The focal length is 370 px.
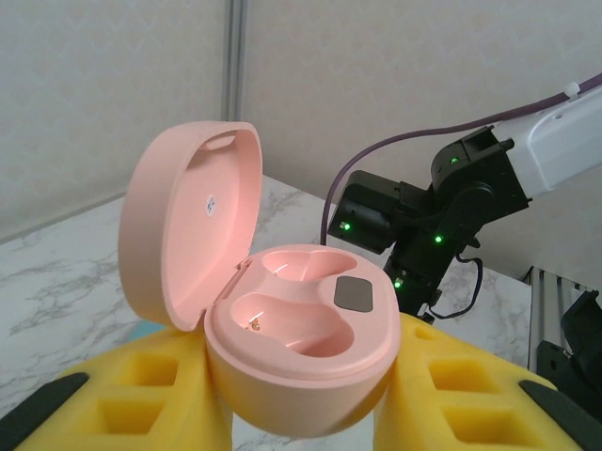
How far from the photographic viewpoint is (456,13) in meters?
0.608

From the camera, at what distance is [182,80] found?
0.752 metres

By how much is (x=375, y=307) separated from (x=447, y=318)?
0.511 m

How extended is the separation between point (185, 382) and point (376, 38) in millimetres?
748

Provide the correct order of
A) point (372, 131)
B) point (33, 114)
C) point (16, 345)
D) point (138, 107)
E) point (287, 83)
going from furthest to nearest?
point (287, 83) > point (372, 131) > point (138, 107) > point (33, 114) > point (16, 345)

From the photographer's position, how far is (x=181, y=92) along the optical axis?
2.502 feet

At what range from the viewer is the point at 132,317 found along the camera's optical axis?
0.460 m

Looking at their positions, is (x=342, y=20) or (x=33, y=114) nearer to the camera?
(x=33, y=114)

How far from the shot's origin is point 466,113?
0.659 meters

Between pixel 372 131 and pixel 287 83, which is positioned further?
pixel 287 83

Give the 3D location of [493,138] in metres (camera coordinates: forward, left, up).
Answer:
(0.311, -0.166, 0.074)

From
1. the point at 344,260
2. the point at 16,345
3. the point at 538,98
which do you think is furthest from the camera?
the point at 538,98

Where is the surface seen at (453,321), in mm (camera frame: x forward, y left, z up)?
(542, -230, -143)

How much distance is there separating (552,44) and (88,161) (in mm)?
780

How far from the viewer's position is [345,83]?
0.751 meters

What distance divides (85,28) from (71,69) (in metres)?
0.063

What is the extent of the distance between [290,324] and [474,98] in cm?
68.9

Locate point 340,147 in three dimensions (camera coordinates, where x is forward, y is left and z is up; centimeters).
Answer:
(81.6, -9.4, 17.1)

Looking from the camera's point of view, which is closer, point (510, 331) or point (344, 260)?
point (344, 260)

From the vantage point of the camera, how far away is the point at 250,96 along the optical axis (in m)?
0.883

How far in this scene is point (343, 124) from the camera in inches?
31.11

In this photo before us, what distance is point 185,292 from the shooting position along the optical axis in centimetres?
8.3

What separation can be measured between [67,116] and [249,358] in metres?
0.655
